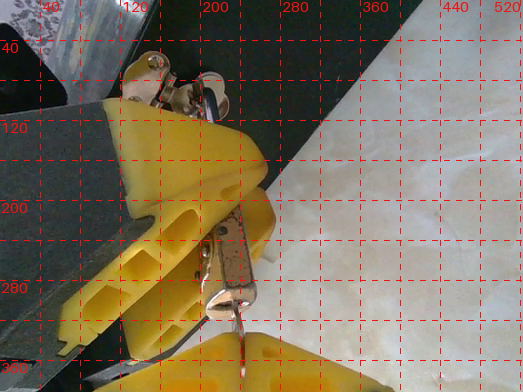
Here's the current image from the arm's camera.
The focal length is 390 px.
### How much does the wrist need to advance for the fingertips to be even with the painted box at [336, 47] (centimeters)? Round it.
Estimated 8 cm.

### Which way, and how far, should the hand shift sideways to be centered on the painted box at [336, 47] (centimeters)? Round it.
4 cm to the right to line up with the painted box at [336, 47].

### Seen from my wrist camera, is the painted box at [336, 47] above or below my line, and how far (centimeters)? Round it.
6 cm up in the tool frame.

